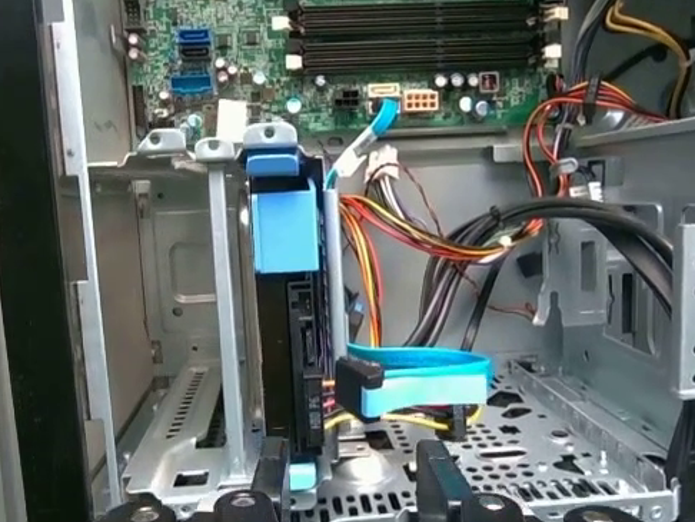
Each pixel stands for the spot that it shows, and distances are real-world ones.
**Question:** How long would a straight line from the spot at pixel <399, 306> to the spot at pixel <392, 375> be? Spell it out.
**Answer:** One hundred ninety-eight millimetres.

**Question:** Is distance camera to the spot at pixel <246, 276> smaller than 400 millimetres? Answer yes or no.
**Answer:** Yes.

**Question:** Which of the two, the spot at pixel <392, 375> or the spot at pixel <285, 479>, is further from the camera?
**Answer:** The spot at pixel <392, 375>.

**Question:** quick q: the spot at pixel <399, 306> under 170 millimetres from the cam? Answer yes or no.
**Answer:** No.

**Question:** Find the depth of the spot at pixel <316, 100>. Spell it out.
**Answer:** Three hundred twenty-six millimetres.

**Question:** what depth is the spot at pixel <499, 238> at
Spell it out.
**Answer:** Three hundred ten millimetres.

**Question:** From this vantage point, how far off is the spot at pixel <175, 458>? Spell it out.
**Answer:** Two hundred twenty-three millimetres.

